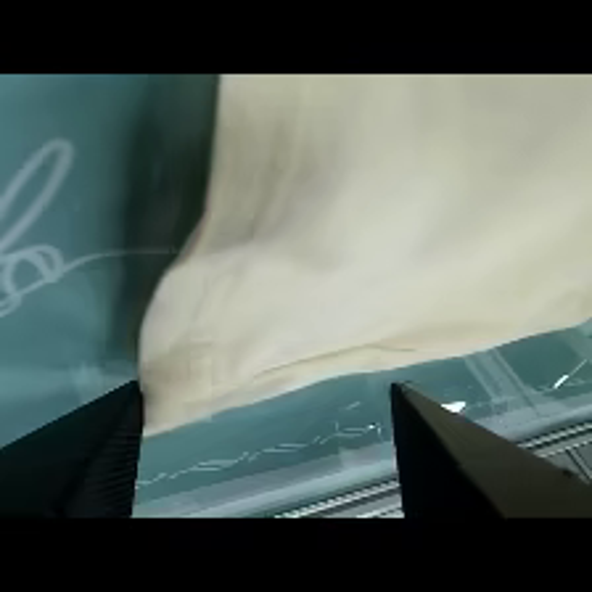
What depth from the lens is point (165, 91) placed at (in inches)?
4.24

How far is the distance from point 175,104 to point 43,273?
0.045m

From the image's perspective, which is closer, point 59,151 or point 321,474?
point 59,151

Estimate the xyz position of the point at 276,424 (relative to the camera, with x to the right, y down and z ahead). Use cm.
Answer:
(0.0, 4.4, 23.8)

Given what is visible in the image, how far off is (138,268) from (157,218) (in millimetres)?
14

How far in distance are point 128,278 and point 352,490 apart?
0.787 ft

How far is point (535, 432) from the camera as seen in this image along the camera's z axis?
1.357 feet

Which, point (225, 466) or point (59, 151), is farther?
point (225, 466)

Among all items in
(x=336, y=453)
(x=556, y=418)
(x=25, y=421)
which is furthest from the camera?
(x=556, y=418)

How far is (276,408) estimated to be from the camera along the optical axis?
0.746 ft

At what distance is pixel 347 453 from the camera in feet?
0.966

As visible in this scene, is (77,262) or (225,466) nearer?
(77,262)

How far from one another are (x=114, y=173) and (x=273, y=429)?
5.77 inches

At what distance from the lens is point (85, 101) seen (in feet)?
0.340

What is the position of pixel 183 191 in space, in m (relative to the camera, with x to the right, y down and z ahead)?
(-0.018, -0.023, 0.125)

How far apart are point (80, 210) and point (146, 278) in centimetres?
2.5

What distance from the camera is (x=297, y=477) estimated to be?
0.293 metres

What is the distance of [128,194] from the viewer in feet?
0.395

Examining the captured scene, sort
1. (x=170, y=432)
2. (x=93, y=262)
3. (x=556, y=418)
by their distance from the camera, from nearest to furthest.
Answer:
(x=93, y=262) → (x=170, y=432) → (x=556, y=418)

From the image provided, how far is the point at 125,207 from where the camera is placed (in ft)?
0.402

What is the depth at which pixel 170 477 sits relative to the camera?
0.774ft

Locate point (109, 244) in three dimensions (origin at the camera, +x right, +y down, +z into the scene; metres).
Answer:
(-0.034, -0.012, 0.128)
